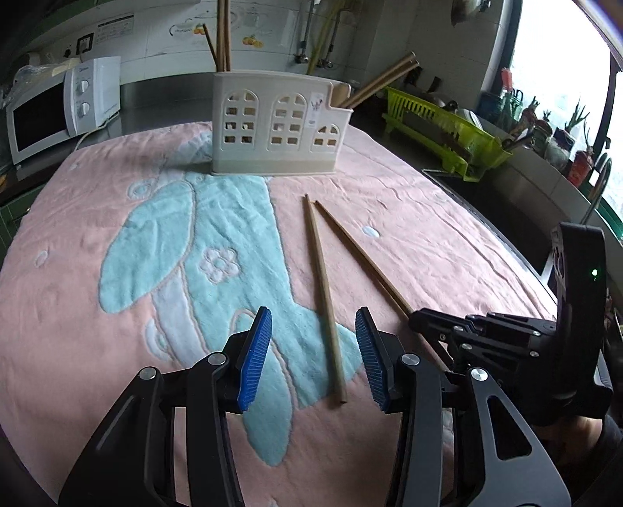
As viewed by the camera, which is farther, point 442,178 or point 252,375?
point 442,178

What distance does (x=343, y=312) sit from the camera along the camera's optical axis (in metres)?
0.191

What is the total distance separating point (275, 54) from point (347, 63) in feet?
1.281

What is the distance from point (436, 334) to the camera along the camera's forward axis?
15.7 cm

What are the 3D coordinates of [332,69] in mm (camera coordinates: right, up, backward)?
(95, 930, -962)

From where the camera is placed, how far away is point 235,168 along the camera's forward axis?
30.3 centimetres

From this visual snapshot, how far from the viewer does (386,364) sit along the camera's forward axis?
0.077 meters

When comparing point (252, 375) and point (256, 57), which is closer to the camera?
point (252, 375)

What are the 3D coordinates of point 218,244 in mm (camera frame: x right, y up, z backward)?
(-91, 8, -215)

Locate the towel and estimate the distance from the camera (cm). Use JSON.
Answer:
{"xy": [428, 242], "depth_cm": 29.0}

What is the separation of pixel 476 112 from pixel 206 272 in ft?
3.707

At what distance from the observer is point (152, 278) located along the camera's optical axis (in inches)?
6.70

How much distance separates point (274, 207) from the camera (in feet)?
0.894

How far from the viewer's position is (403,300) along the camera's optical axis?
0.678 ft

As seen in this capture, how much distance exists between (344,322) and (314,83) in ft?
0.897

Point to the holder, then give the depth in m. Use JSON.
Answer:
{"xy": [278, 125], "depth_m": 0.276}

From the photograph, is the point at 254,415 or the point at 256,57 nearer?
the point at 254,415

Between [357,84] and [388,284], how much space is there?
1111 mm

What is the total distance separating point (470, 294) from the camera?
23.7cm
